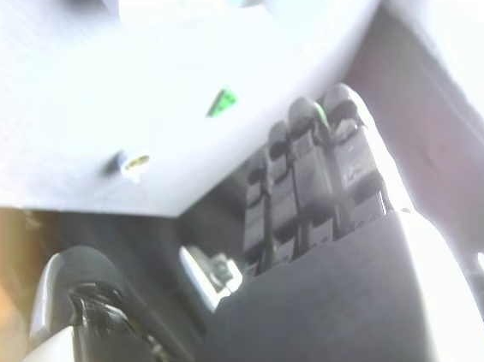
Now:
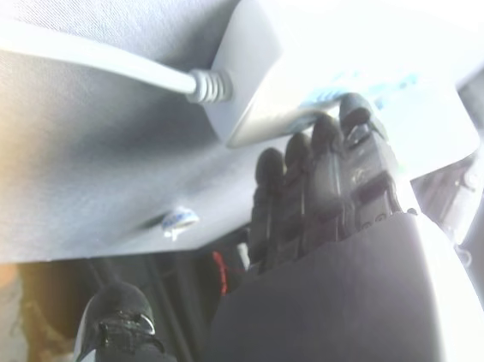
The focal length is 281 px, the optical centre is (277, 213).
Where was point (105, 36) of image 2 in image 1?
out of view
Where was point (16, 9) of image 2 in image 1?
out of view
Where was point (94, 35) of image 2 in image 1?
out of view
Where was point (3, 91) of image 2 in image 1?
out of view
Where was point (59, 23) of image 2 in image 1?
out of view
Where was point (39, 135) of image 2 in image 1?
out of view
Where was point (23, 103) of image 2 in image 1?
out of view
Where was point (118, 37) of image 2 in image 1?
out of view
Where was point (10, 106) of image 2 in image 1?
out of view
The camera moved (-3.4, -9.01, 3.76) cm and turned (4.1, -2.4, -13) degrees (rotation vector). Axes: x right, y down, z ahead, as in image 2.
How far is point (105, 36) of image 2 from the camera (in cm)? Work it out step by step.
Match in image 1: out of view, so can't triangulate
Depth ≈ 9.1 cm
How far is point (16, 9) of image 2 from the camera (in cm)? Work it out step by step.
Match in image 1: out of view, so can't triangulate
Depth ≈ 7.0 cm
